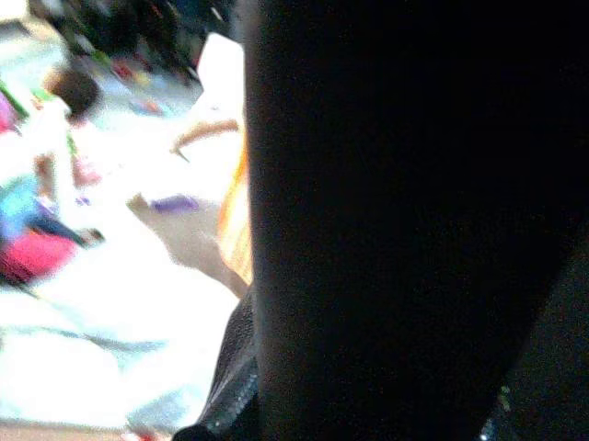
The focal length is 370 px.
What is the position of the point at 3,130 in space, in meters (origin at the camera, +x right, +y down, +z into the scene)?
(-0.627, -0.184, 0.797)

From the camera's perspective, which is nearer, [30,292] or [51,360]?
[51,360]

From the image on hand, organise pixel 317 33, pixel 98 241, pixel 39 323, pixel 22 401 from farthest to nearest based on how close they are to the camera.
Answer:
1. pixel 98 241
2. pixel 39 323
3. pixel 22 401
4. pixel 317 33

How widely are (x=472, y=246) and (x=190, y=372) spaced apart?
3.189 ft

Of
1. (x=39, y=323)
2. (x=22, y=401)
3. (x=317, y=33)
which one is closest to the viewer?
(x=317, y=33)

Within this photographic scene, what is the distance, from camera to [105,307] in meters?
0.99

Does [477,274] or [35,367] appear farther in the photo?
[35,367]

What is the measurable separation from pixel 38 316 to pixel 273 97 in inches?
43.59

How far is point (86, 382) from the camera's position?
0.83 meters

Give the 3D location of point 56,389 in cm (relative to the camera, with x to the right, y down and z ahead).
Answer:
(-51.8, 37.6, 80.4)

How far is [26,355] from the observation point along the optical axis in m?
0.84

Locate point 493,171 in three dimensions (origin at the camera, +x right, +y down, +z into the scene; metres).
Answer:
(0.025, -0.006, 0.048)

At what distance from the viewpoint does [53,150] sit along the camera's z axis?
101.6cm

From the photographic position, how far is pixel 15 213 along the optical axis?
1009 mm

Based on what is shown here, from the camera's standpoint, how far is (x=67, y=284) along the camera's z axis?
101.5cm

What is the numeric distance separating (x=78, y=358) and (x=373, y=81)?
3.369 feet

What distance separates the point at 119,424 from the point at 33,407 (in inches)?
6.91

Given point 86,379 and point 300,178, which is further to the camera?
point 86,379

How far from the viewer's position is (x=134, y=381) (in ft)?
2.80

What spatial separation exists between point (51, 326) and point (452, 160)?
3.583ft

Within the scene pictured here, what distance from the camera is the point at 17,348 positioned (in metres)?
0.85

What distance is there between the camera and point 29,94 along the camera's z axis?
944 mm
